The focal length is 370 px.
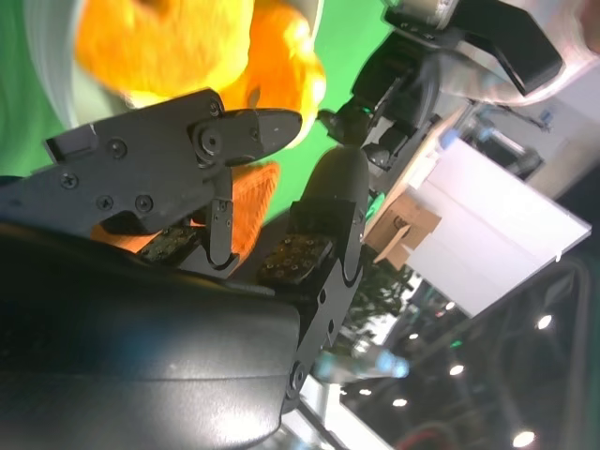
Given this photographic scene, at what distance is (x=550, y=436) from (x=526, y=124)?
3.165m

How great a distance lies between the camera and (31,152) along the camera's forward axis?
259mm

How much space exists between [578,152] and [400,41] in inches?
187.04

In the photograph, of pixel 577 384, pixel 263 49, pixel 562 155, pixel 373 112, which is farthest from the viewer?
pixel 562 155

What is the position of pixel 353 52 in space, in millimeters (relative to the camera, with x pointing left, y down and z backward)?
(-81, -285, -601)

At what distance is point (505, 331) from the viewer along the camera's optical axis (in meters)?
4.357

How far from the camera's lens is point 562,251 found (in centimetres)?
216.3

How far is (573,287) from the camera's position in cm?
394.3

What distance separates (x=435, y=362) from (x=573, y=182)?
269.7 cm

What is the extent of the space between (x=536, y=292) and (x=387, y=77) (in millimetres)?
4742

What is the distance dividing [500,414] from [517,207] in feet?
8.198

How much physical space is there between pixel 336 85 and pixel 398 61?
28.7 cm

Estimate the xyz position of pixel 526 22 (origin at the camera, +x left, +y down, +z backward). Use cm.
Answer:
(-18.3, -16.6, -29.8)

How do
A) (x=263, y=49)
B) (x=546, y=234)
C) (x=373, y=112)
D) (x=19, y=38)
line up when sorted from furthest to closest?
(x=546, y=234)
(x=373, y=112)
(x=263, y=49)
(x=19, y=38)

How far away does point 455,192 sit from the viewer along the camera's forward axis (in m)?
2.339

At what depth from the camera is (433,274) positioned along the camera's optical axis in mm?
2721

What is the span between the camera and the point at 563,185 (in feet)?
13.932

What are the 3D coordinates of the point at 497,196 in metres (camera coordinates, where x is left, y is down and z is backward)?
(-1.171, -0.169, -2.210)

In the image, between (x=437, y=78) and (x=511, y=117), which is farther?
(x=511, y=117)

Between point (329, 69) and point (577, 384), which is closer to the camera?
point (329, 69)

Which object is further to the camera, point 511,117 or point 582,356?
point 511,117

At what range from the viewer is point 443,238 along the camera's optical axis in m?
2.533

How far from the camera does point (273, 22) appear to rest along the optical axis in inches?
10.40
